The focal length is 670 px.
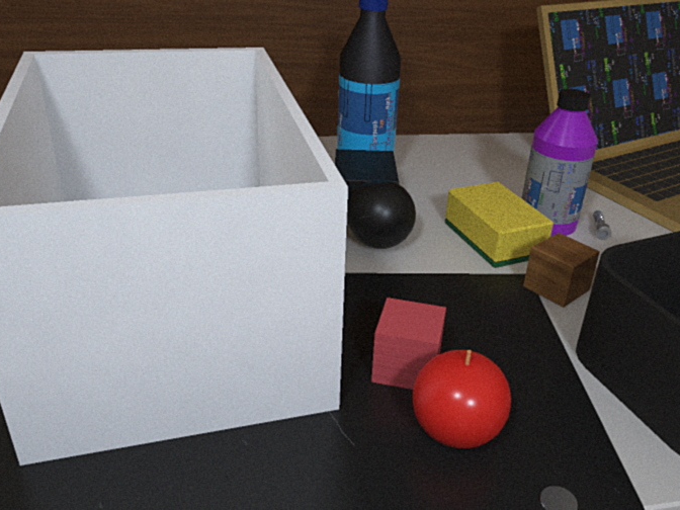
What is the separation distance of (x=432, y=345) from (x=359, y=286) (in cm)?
14.7

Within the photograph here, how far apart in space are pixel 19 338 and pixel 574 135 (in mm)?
503

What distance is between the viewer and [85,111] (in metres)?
0.607

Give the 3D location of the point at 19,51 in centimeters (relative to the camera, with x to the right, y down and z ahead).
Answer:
(-39.6, -25.2, 85.6)

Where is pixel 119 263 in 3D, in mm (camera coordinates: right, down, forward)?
(-118, 5, 367)

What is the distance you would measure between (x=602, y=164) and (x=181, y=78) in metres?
0.517

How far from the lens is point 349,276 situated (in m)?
0.609

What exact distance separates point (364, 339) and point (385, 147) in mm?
285

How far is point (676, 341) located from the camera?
42.0 centimetres

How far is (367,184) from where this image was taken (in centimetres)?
63.2

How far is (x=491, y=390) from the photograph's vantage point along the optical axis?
409 mm

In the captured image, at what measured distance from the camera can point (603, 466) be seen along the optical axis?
1.396 feet

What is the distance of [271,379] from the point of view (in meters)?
0.437

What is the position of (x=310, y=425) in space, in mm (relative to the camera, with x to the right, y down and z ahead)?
(-20, 115, 452)

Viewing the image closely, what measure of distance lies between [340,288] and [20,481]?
22.1 centimetres

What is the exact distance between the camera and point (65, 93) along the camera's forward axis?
59.5 centimetres

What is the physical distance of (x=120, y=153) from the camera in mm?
634
